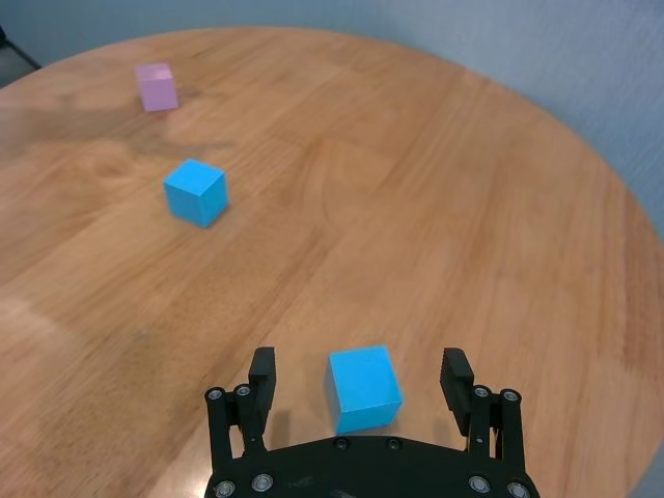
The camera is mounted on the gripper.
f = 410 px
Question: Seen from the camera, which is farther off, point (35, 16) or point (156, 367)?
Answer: Point (35, 16) is more distant.

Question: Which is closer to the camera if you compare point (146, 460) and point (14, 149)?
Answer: Going with point (146, 460).

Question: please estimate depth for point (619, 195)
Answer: I'd estimate 36.8 cm.

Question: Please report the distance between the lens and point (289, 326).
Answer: Its depth is about 24.5 cm.

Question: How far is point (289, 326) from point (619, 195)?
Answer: approx 32.6 cm

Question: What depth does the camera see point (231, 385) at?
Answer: The camera is 21.7 cm from point (231, 385).

